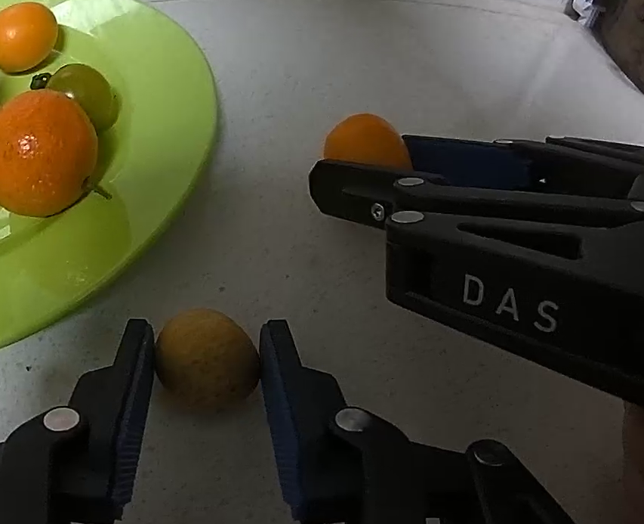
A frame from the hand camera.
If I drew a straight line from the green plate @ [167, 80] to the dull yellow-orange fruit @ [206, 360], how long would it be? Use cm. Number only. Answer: 11.8
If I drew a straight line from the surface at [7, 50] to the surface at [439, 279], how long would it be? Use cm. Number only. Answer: 19.0
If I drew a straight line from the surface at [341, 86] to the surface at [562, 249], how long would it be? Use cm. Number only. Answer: 17.0
